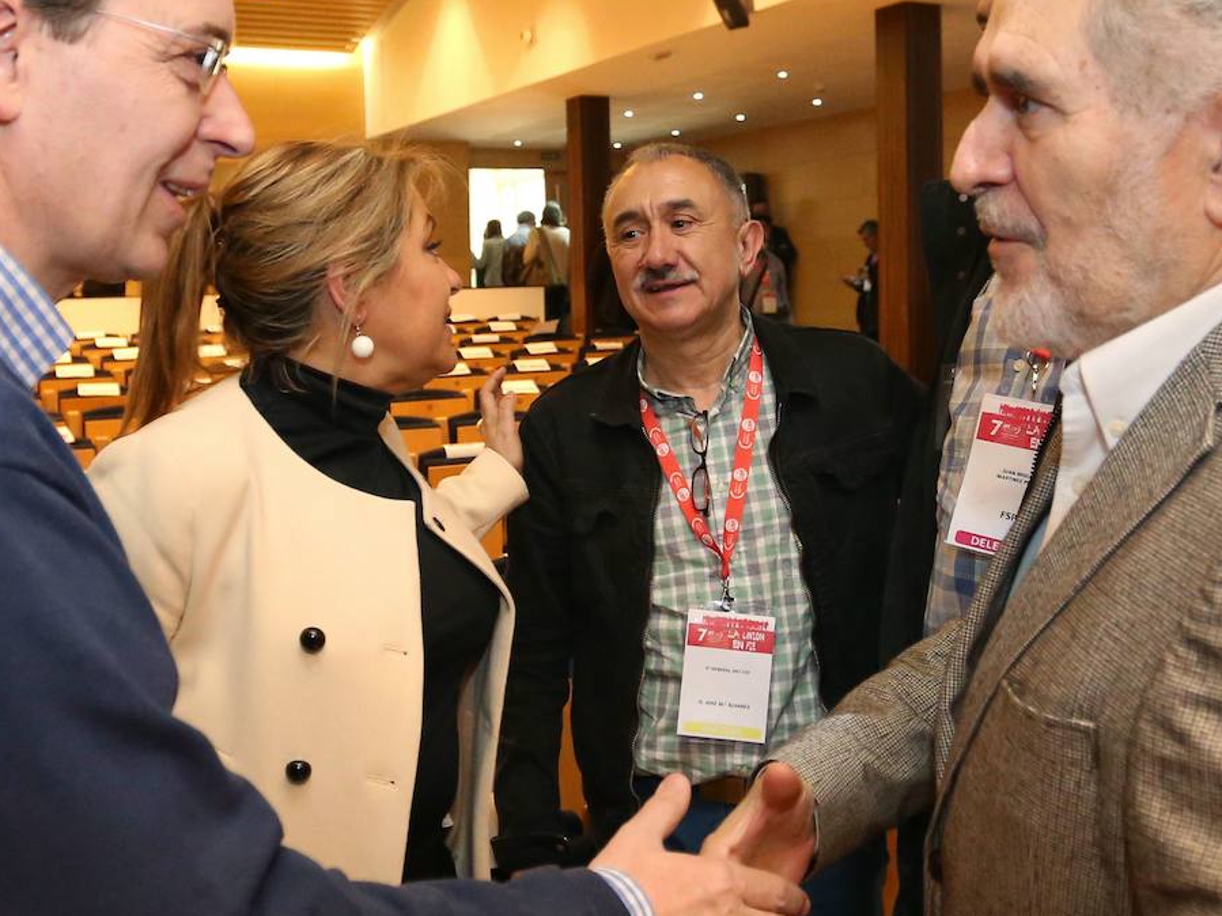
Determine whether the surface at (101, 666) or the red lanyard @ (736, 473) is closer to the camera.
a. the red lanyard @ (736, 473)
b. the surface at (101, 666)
b

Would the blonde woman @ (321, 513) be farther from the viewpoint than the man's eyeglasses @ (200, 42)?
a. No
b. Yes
b

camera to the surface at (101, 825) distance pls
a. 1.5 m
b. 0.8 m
b

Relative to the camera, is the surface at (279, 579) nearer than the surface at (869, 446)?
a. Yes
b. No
a

